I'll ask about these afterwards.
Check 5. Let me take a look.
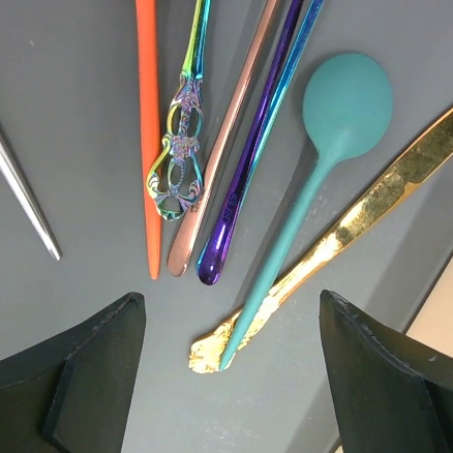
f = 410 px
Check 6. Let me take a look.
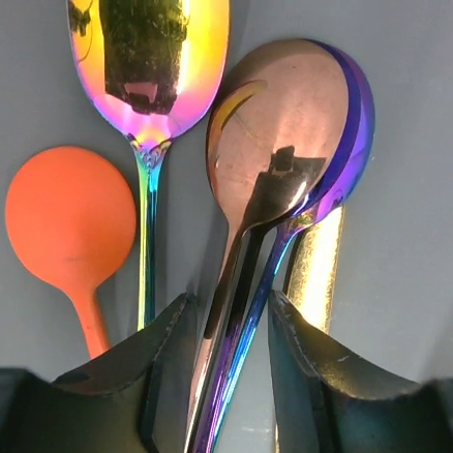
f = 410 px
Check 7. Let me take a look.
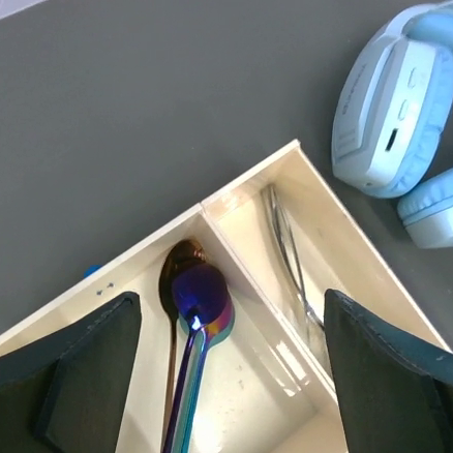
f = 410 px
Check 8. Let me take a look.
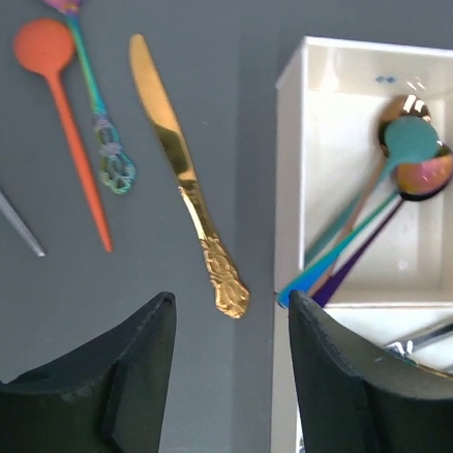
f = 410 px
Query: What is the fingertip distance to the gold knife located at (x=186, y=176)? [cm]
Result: 18.3 centimeters.
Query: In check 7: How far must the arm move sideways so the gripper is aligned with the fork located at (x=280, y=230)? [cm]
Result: Right: 3.8 centimeters.
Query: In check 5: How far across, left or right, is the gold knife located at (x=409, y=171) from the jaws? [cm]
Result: Right: 8.7 centimeters.
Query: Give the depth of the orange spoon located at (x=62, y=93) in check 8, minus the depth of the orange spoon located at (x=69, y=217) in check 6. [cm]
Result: 17.1 centimeters.
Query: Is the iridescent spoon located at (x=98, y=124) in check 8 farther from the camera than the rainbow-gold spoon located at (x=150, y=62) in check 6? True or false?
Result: True.
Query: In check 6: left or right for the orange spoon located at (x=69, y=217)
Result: Left.
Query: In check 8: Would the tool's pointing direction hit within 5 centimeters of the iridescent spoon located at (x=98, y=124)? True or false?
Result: False.
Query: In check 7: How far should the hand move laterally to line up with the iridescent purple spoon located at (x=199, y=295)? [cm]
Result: Left: 2.0 centimeters.
